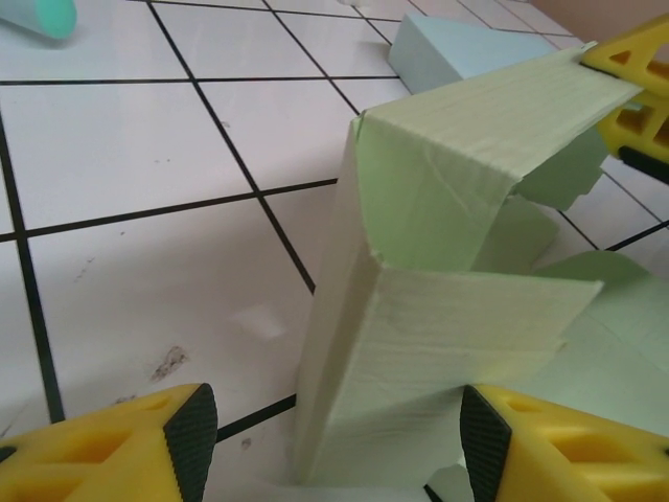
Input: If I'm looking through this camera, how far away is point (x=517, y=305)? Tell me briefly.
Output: The camera depth at point (x=517, y=305) is 0.075 m.
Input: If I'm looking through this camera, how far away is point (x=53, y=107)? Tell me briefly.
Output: The camera depth at point (x=53, y=107) is 0.203 m.
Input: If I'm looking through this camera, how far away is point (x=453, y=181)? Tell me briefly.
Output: The camera depth at point (x=453, y=181) is 0.084 m.
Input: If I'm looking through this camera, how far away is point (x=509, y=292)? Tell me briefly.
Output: The camera depth at point (x=509, y=292) is 0.072 m.
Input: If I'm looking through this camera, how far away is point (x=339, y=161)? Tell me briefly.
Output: The camera depth at point (x=339, y=161) is 0.245 m.
